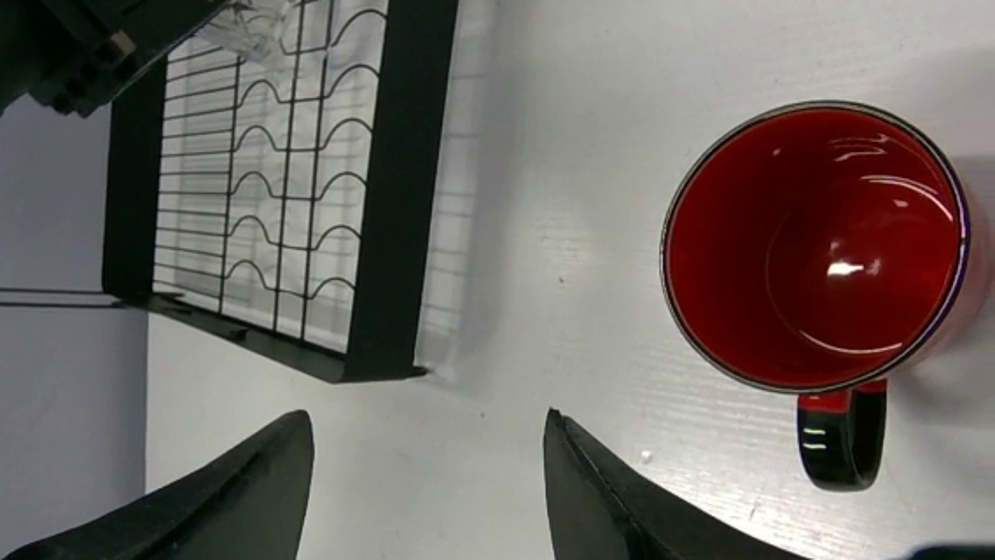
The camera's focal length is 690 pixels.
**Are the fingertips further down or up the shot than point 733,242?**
down

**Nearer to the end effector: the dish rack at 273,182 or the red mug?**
the red mug

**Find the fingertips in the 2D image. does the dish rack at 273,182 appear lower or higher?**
higher

